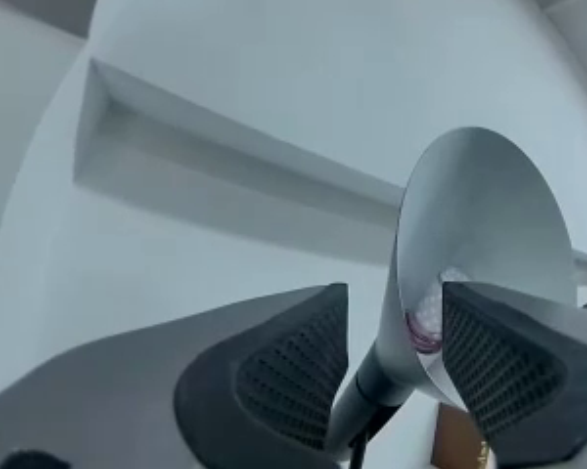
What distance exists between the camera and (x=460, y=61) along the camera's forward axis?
2.073 feet

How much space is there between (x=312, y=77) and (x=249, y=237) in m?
0.32

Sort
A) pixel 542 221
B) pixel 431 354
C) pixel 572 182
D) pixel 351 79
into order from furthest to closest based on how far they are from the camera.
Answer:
1. pixel 572 182
2. pixel 351 79
3. pixel 431 354
4. pixel 542 221

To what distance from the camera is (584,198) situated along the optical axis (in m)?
0.99

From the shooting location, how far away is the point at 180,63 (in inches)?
15.28

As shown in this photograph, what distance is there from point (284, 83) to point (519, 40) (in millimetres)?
1180

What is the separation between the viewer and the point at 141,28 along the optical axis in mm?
362

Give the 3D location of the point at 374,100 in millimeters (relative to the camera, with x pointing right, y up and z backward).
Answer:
(147, 254, -514)

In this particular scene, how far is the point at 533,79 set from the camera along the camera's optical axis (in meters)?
0.84

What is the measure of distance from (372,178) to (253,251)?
0.27 metres

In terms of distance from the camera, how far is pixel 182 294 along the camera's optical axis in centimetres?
55.4

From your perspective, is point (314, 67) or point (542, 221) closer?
point (542, 221)

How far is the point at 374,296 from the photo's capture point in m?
0.70

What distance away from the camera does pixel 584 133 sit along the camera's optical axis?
1.10 meters

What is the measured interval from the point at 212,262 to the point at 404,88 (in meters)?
0.52

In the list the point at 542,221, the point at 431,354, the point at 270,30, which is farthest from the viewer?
the point at 270,30

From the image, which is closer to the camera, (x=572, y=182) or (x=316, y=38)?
(x=316, y=38)

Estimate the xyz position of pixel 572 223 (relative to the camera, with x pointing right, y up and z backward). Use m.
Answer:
(1.131, -0.040, -0.901)

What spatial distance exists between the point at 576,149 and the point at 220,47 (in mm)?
1626

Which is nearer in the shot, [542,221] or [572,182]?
[542,221]

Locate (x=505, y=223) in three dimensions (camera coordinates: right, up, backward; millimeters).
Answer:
(124, -1, -149)

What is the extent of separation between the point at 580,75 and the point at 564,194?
1.36 m

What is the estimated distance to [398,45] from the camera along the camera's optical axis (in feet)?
1.78
